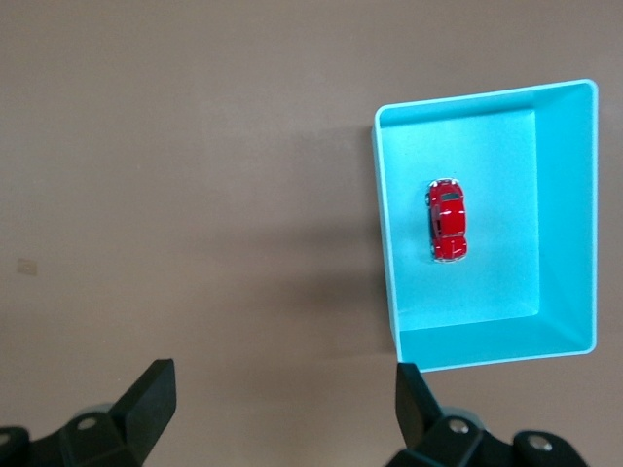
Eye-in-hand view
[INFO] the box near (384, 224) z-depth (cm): 48
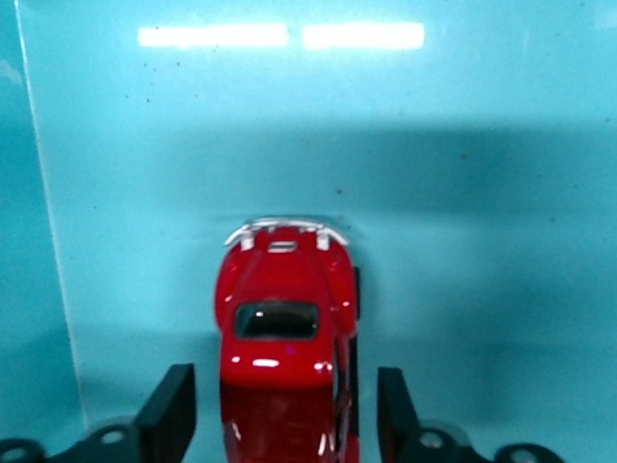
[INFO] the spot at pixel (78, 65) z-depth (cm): 17
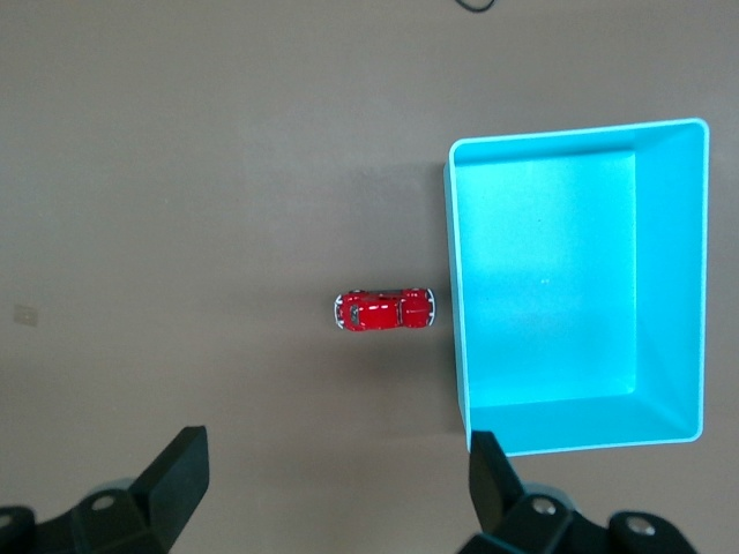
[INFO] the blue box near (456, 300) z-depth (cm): 48
